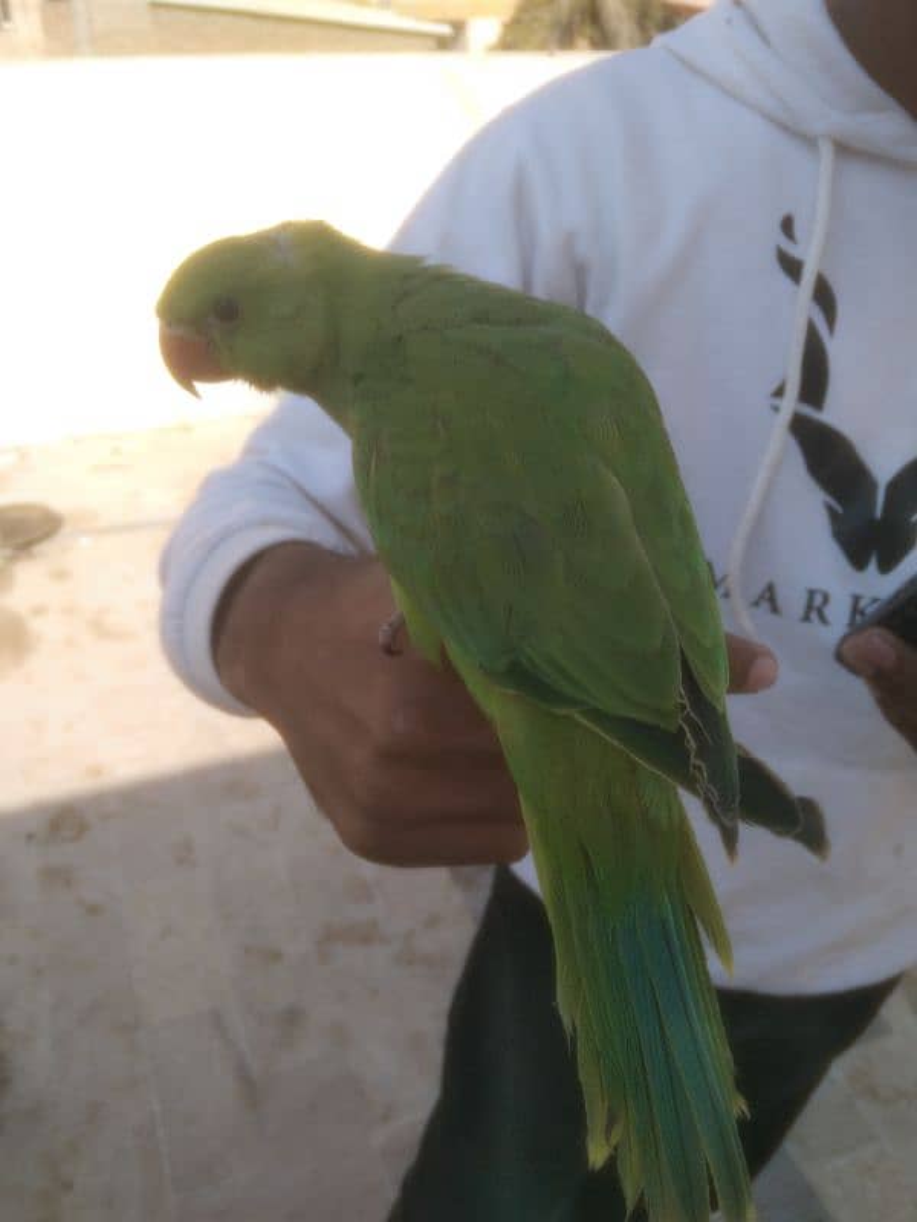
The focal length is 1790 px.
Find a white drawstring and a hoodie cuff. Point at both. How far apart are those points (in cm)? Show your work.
White drawstring: pixel (787, 388), depth ≈ 60.7 cm
Hoodie cuff: pixel (207, 599), depth ≈ 61.5 cm
Gap in the image plane ≈ 21.0 cm
Depth gap = 61.5 − 60.7 = 0.8 cm
Straight-line distance = √(gap in the image plane² + depth gap²) = √(21.0² + 0.8²) = 21.0 cm
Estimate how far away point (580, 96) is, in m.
0.618
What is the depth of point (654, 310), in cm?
61.0
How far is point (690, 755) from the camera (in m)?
0.514
